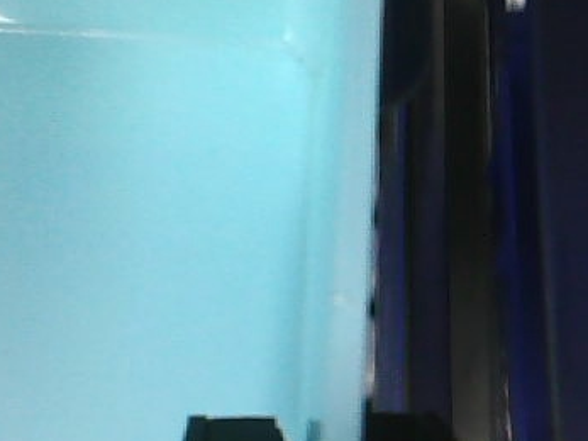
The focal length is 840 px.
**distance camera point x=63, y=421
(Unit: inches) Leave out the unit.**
8.5

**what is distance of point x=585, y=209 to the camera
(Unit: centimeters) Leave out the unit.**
27.7

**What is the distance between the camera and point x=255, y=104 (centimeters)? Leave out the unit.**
23.5

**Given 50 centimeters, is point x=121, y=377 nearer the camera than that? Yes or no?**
yes

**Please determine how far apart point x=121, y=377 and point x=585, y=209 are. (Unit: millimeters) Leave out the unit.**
160

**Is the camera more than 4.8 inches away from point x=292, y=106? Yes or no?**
yes

